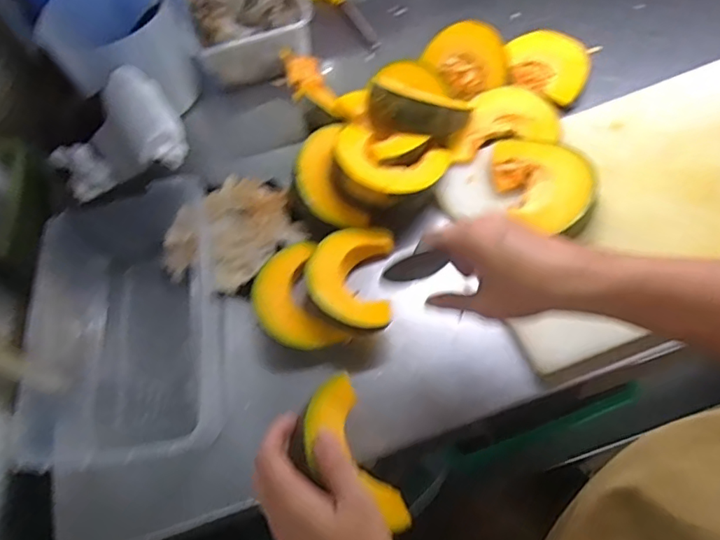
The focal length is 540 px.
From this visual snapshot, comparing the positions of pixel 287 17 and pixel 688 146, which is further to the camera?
pixel 287 17

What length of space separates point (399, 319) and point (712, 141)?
37.3 centimetres

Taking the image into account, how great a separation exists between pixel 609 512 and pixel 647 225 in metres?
0.363

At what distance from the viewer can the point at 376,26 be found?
2.481 feet

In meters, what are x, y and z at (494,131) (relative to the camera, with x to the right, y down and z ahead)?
(0.146, -0.150, 0.589)

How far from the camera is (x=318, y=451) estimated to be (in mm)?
367

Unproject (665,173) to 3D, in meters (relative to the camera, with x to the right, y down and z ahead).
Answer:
(0.308, -0.098, 0.545)

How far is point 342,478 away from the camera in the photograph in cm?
35.3

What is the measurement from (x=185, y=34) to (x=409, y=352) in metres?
0.470

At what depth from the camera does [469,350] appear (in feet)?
1.604

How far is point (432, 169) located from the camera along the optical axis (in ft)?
1.819

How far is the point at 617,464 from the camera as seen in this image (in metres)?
0.267

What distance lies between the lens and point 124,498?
0.507m

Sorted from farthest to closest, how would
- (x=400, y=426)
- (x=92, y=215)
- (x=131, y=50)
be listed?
(x=131, y=50) > (x=92, y=215) > (x=400, y=426)

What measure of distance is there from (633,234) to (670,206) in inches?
1.94

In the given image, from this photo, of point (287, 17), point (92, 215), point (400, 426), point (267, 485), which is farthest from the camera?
point (287, 17)

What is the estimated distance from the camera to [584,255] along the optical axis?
1.191ft

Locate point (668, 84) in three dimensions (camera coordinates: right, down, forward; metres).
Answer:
(0.339, -0.204, 0.595)

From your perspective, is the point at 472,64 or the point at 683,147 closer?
the point at 683,147

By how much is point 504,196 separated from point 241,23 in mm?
425

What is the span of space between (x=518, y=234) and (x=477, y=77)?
325 millimetres

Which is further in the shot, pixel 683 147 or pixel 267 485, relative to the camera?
pixel 683 147

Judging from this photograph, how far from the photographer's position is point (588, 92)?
624 millimetres
